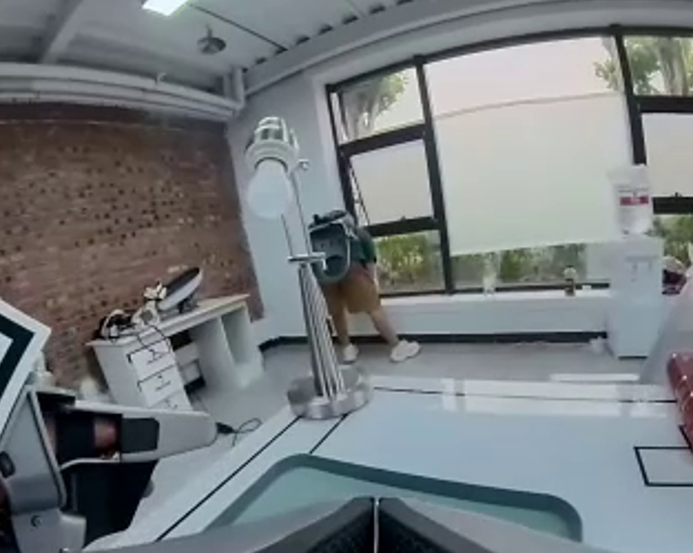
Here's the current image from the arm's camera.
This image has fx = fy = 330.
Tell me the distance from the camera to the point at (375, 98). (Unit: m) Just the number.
3.15
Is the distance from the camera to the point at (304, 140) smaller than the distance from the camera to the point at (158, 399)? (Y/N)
N
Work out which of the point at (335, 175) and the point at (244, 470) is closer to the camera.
point at (244, 470)
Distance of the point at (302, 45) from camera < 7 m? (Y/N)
Y
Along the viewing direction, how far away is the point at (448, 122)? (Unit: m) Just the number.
2.85
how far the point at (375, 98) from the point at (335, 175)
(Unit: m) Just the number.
0.85
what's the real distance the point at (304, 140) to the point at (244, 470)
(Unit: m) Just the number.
3.30
